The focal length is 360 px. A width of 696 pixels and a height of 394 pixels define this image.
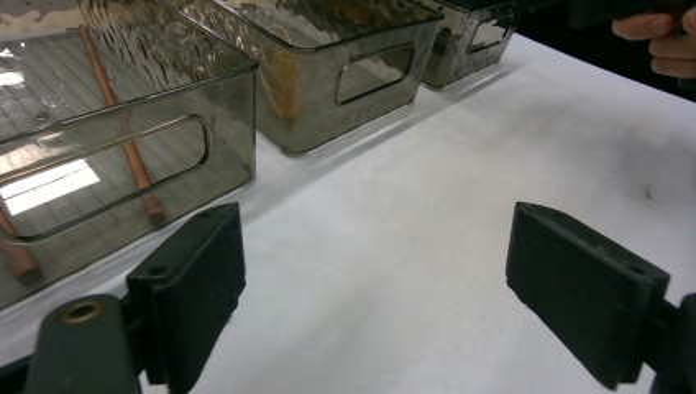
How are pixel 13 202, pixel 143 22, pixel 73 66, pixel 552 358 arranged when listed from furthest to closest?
pixel 73 66
pixel 143 22
pixel 552 358
pixel 13 202

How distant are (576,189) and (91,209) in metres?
0.32

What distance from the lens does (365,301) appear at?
7.05 inches

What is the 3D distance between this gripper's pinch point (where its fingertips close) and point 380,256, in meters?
0.09

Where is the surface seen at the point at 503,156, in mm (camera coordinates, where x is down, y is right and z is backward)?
(-34, 128, -292)

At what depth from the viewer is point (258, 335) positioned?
6.25 inches

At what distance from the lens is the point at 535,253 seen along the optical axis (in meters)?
0.09

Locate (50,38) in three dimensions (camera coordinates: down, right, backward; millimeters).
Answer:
(-137, -257, -306)

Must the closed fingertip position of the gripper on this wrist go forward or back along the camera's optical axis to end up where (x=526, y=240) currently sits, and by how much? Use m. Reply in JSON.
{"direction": "back", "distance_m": 0.024}

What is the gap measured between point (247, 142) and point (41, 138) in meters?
0.09

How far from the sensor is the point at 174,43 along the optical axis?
222 mm

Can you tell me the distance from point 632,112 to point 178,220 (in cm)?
47.3

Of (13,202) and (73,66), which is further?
(73,66)

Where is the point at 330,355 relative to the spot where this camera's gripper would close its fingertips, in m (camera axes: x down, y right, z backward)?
(0.063, -0.017, -0.044)

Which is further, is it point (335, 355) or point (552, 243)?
point (335, 355)

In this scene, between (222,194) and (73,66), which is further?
(73,66)

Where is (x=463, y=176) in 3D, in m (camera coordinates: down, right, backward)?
(-0.016, 0.086, -0.265)

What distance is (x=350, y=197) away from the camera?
0.23 meters

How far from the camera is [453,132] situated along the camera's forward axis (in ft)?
1.01

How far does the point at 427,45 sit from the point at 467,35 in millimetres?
69

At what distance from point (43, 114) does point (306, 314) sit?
8.82 inches

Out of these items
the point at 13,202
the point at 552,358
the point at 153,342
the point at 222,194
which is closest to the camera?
the point at 153,342

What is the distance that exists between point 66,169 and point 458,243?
196mm

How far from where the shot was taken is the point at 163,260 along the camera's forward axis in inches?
2.75

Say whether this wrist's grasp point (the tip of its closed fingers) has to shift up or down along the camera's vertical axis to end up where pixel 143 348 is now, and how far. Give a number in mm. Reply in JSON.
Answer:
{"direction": "down", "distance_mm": 20}

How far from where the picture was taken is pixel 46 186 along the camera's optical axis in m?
0.13

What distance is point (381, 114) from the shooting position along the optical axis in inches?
11.72
